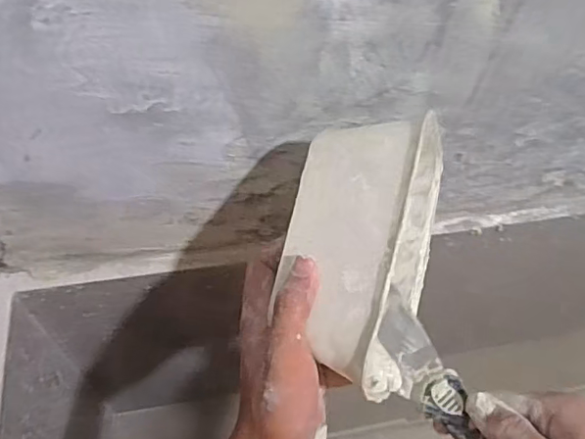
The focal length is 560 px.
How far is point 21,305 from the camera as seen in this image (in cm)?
51.2

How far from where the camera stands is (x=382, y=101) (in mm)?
405

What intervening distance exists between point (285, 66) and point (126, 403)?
809 millimetres

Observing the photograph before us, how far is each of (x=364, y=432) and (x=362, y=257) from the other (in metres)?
1.22

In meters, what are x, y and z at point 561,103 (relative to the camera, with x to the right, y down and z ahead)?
(0.214, -0.092, 0.445)

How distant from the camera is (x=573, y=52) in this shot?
1.307 feet

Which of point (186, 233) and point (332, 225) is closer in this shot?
point (332, 225)

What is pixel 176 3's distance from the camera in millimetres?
304

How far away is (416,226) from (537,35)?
0.15 meters

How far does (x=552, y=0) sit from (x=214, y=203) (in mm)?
286

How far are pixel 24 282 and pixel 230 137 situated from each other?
0.25 m

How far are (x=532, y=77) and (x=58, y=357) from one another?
53.7 centimetres

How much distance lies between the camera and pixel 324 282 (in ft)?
1.10

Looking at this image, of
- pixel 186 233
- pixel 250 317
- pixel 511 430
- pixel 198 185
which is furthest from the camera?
pixel 186 233

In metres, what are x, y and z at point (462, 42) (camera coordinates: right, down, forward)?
(0.113, -0.117, 0.371)

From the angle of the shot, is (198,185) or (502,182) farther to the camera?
(502,182)

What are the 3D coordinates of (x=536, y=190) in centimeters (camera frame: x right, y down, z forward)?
(24.3, -2.9, 55.7)

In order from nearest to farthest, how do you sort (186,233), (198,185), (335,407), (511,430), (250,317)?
(511,430)
(250,317)
(198,185)
(186,233)
(335,407)

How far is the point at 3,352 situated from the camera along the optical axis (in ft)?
1.55

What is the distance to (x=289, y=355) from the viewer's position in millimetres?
317

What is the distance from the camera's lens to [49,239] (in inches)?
18.58

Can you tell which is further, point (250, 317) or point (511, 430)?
point (250, 317)

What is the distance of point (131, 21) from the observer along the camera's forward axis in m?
0.31
